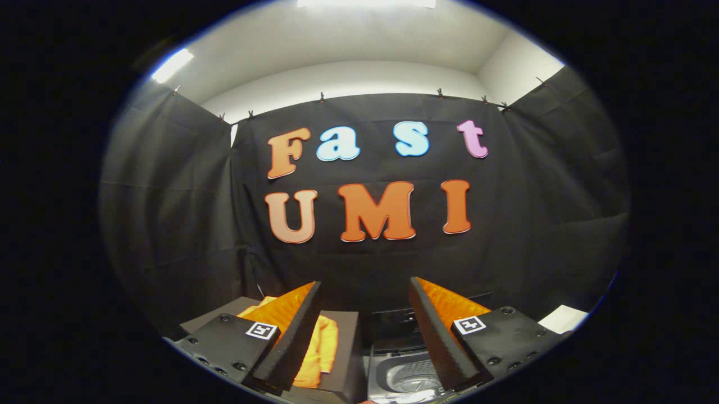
The point at (219, 252) lies at roughly 0.70 meters from the camera.
The distance between the camera and the point at (250, 207) comes out to 0.92 meters.
The point at (229, 232) sits 0.81 meters from the camera.
In this image, the depth of the point at (266, 171) is roughly 0.93 meters.
The point at (260, 109) is at a depth of 1.03 meters.
The Euclidean distance from the point at (266, 171) to the point at (229, 232) measures 0.47 meters.
